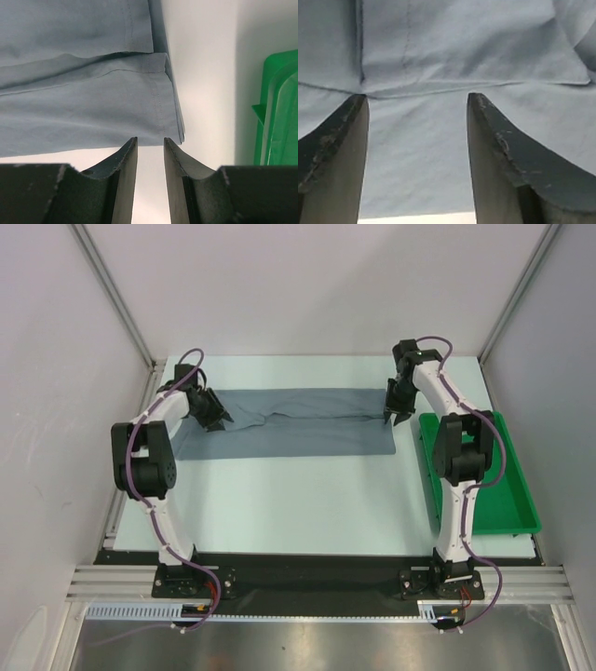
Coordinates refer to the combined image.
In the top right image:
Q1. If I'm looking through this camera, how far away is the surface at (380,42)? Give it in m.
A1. 0.174 metres

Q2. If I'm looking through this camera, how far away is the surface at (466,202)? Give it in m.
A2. 0.275 metres

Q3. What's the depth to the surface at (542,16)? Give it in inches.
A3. 8.1 inches

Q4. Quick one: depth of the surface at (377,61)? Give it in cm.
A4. 17.9 centimetres

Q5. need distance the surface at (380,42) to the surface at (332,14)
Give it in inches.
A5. 1.0 inches

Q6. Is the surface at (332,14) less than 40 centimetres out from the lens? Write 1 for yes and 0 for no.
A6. 1

